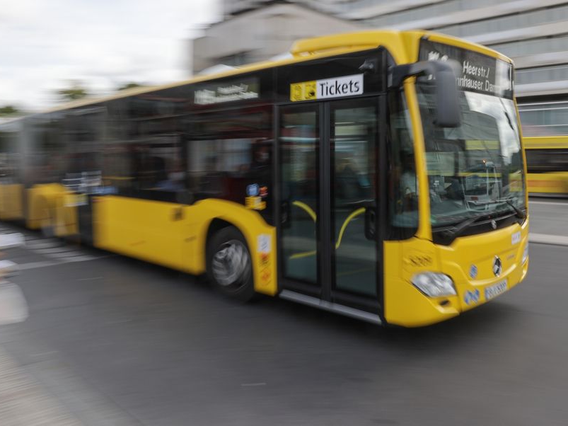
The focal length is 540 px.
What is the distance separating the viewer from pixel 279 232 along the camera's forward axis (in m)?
5.89

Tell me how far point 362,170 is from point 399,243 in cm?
78

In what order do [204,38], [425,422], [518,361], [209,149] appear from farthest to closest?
[204,38] → [209,149] → [518,361] → [425,422]

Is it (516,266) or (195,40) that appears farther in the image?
(195,40)

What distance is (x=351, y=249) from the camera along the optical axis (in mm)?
5161

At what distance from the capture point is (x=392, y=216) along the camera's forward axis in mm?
4725

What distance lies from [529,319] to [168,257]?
15.4 ft

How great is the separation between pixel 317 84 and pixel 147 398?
3293 millimetres

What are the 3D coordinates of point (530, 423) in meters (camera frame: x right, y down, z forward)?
(1.65, 1.41, 3.54)

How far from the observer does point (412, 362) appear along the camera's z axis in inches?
183

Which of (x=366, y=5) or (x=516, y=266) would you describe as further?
(x=366, y=5)

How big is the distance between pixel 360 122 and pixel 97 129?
18.5 feet

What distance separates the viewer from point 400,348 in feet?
16.4

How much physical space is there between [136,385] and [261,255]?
2.21m

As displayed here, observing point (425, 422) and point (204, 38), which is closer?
point (425, 422)

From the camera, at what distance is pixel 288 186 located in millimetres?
5779

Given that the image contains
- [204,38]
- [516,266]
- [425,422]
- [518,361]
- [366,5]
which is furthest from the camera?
[366,5]

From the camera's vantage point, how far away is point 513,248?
5423 millimetres

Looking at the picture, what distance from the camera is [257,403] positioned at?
394 cm

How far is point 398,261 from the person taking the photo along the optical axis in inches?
185

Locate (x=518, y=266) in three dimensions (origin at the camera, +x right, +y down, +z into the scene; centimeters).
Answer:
(248, 57, 560)

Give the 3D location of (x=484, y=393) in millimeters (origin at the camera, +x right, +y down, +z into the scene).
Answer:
(1513, 1360, 4004)

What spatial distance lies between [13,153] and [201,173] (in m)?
7.90
